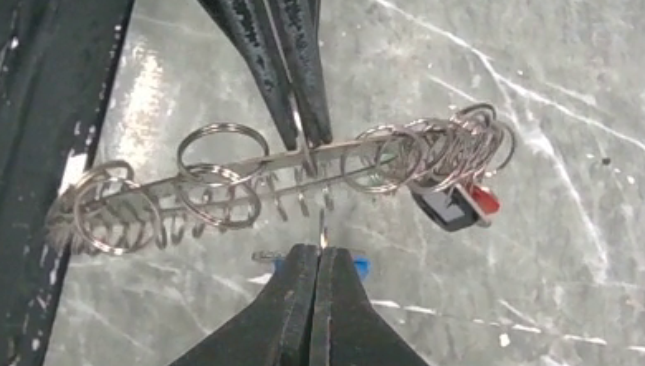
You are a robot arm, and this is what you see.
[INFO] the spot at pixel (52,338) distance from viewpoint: 0.405 m
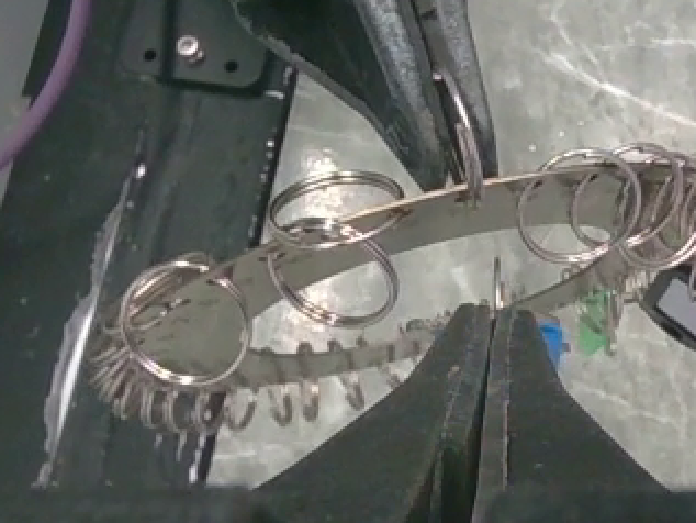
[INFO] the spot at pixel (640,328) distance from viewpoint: 0.412 m
